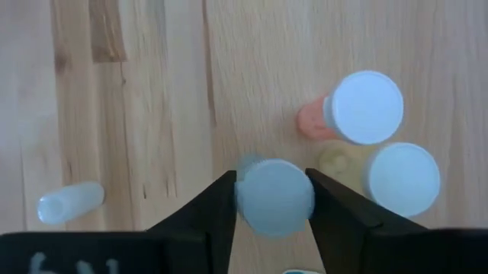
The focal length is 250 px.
In a straight line, is the pale blue cap at (274, 197) more than 0.5 inches from where the gripper's fingertips are?
Options: Yes | No
Yes
In which horizontal direction in the image should the gripper be moved to line up with the white cap at (402, 180)?
Options: right | left
right
Judging by depth from the camera, is the small pale bottle closer or farther than the white cap at (402, 180)?
Options: closer | farther
farther
answer left or right: which way must the small pale bottle move to be horizontally centred in the image?
Options: right | left
right
